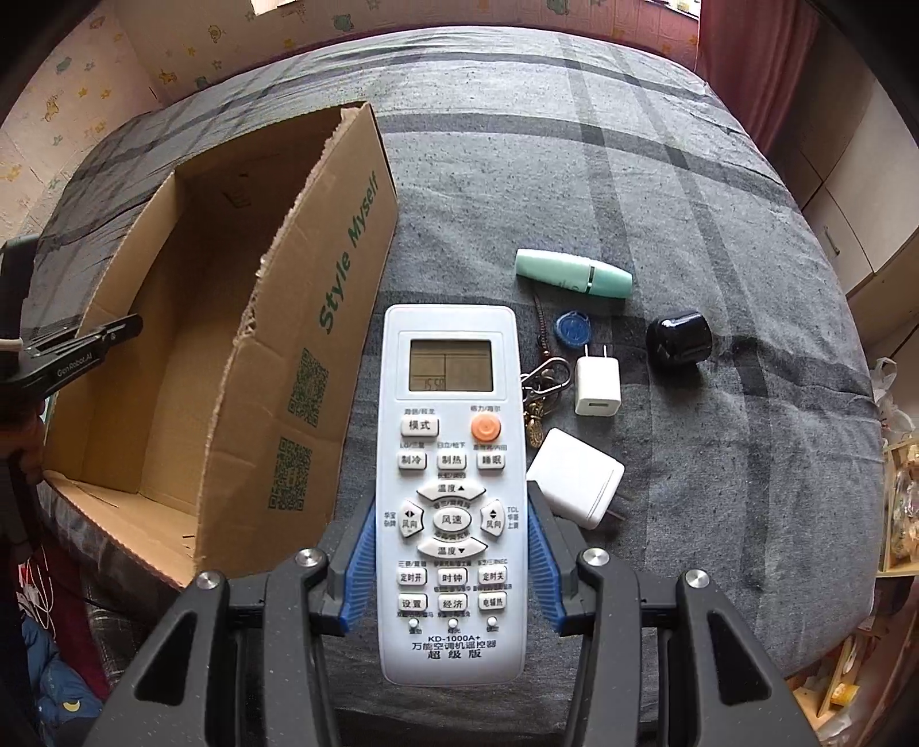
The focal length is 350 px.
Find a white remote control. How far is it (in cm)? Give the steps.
Location: (451, 457)
Edge pixels: (375, 495), (526, 495)
Size in pixels = 526 - 375 = 151 px
Real size: about 4.5 cm
Distance = focal length * real size / size in pixels = 350 * 4.5 / 151 = 10.4 cm
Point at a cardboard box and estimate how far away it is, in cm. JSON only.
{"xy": [228, 392], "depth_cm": 10.7}
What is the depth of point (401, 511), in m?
0.10
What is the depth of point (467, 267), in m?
0.25
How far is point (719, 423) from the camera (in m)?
0.19
